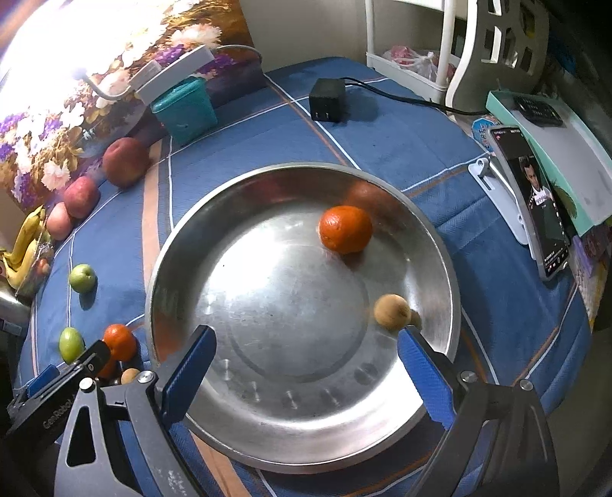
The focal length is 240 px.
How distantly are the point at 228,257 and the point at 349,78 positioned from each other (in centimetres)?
31.7

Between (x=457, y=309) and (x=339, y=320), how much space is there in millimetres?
84

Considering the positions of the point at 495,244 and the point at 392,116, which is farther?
the point at 392,116

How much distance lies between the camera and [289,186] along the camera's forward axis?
7.66 inches

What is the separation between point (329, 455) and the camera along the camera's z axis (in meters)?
0.11

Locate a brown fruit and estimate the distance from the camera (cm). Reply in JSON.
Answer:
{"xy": [391, 311], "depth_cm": 14.3}

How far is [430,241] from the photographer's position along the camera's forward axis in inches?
5.77

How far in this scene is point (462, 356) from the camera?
0.14 metres

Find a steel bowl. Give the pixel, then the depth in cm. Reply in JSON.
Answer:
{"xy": [420, 255], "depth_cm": 15.6}

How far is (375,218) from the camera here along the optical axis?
18.0 cm

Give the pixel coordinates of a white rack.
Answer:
(413,57)

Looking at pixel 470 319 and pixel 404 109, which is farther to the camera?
pixel 404 109

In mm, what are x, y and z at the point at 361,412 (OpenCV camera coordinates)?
(39, 103, 134)

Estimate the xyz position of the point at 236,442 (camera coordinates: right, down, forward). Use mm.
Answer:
(-45, 118, 116)

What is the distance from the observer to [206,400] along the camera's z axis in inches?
5.54

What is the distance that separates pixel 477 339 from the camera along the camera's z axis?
5.57 inches

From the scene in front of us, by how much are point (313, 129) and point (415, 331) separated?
24.8 centimetres

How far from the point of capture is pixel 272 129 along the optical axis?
0.847 feet

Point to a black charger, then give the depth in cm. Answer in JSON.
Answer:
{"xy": [327, 100], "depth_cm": 22.3}

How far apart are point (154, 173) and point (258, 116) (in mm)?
167

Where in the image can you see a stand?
(514, 217)

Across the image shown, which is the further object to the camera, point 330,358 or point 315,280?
point 315,280
